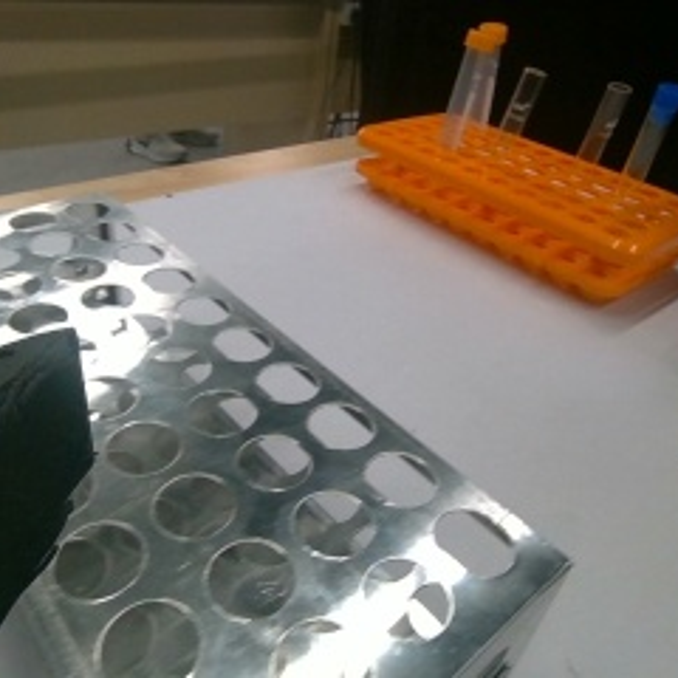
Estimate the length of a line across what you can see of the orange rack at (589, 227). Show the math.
Real size ~ 23.5 cm
Edges: (369, 149), (676, 264)
Size in the image = sqrt((676 - 369)**2 + (264 - 149)**2) = 328 px
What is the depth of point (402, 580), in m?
0.131
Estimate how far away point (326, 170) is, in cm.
54.4
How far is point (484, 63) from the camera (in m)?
0.438
